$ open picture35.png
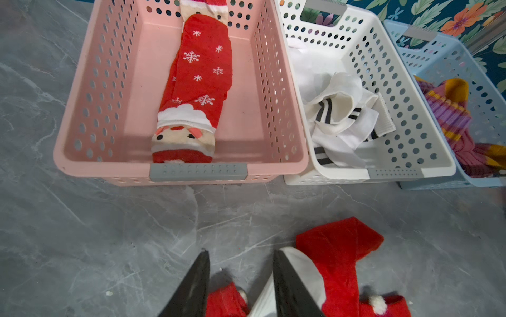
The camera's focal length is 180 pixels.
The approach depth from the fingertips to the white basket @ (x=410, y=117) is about 206 mm.
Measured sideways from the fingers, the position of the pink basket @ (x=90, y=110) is 142 mm to the left.
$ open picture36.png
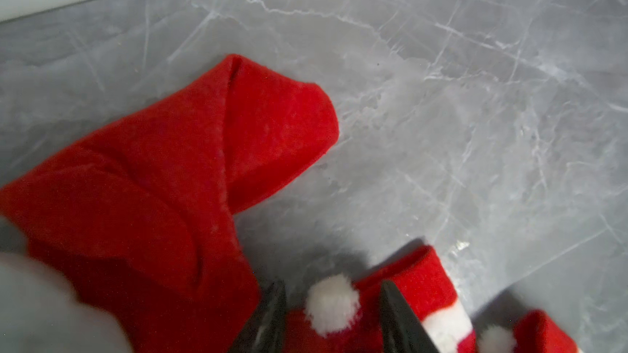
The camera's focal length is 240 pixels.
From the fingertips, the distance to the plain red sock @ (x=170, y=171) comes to 74 mm.
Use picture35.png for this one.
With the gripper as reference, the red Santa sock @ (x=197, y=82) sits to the left.
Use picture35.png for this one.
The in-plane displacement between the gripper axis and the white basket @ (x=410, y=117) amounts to 256 mm to the right and 19 mm up.
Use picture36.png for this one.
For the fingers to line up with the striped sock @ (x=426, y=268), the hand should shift 36 mm to the right.
